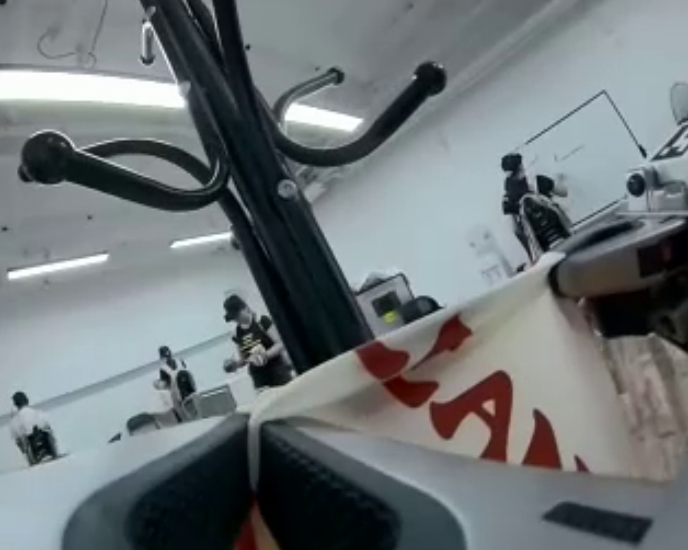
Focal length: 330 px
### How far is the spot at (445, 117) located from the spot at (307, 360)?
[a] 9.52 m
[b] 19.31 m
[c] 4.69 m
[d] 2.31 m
[c]

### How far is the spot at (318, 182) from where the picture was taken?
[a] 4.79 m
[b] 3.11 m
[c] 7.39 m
[a]

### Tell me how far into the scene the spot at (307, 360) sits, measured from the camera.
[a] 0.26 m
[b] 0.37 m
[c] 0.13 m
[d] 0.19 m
[d]

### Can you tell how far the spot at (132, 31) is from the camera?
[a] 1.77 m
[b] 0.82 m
[a]

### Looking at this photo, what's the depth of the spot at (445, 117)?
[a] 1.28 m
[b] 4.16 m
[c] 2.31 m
[b]

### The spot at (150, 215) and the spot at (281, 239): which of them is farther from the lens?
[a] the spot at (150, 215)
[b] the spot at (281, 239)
[a]

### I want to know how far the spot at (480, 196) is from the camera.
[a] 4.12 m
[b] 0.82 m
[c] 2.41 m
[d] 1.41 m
[a]

